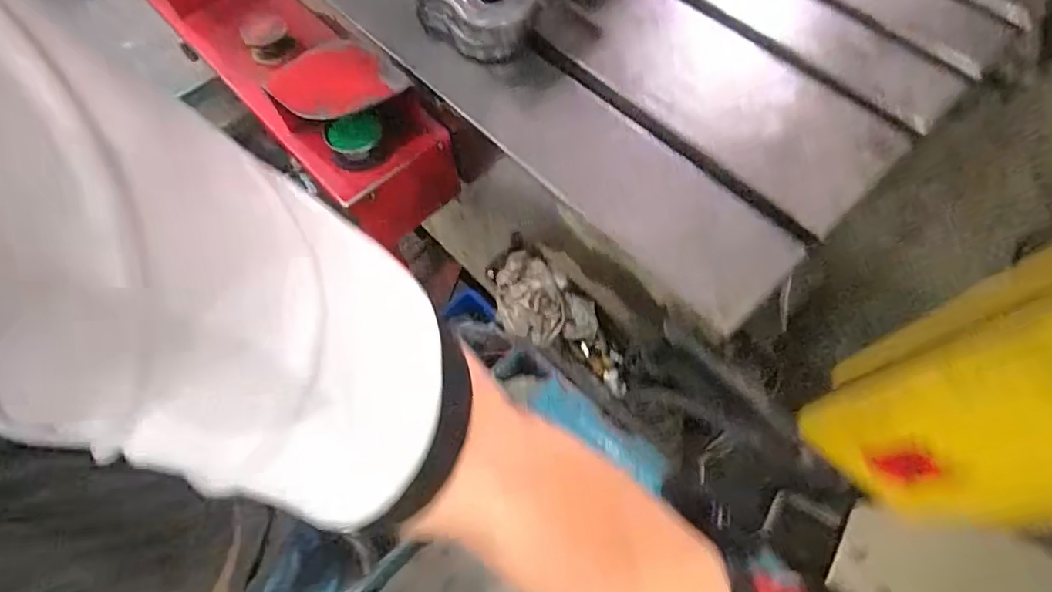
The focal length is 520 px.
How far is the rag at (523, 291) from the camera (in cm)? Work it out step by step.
Edge pixels: (524, 248), (524, 337)
Real size: about 11.8 cm
Size in the image = 337 - 248 = 89 px
Distance = focal length * real size / size in the image = 520 * 11.8 / 89 = 68.9 cm
